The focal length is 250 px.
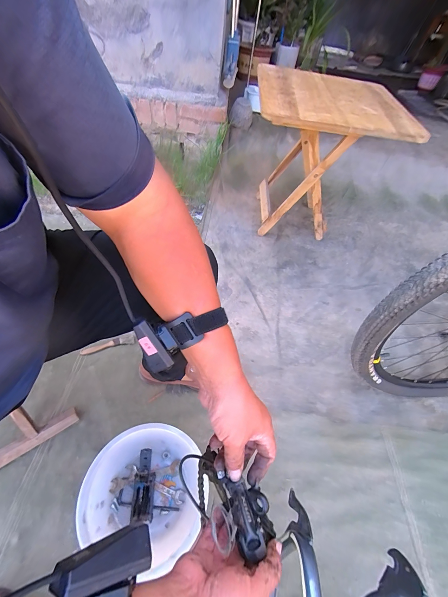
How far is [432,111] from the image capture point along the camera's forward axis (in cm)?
158.9

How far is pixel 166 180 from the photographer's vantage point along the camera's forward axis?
247mm

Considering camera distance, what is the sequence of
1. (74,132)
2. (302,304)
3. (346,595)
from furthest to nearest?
1. (302,304)
2. (346,595)
3. (74,132)

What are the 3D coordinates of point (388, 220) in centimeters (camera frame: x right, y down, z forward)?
(79.3, -37.5, 119.0)

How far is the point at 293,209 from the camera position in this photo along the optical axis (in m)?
1.29

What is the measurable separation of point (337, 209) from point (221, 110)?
817 millimetres

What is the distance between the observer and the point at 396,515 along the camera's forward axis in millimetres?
578

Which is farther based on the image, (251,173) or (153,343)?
(251,173)

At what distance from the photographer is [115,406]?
66.7 centimetres

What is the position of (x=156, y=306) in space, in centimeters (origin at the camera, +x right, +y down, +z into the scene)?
(-8.1, 1.0, 29.5)

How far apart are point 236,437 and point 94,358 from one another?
0.62 meters

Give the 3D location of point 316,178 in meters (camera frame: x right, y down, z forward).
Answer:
(0.331, -0.429, 0.887)

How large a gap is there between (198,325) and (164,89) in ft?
5.14

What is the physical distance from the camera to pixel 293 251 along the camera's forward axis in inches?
42.82

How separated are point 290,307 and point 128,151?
0.81 meters

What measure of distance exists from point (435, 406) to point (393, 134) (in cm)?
77.7

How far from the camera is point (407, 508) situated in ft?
1.92

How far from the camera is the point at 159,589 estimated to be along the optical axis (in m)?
0.23

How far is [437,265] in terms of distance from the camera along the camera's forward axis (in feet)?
1.30

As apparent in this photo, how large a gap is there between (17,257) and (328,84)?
3.913 ft

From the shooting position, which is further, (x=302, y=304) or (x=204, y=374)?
(x=302, y=304)

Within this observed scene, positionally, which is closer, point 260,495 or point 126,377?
point 260,495

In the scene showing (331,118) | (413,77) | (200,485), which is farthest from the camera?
(413,77)
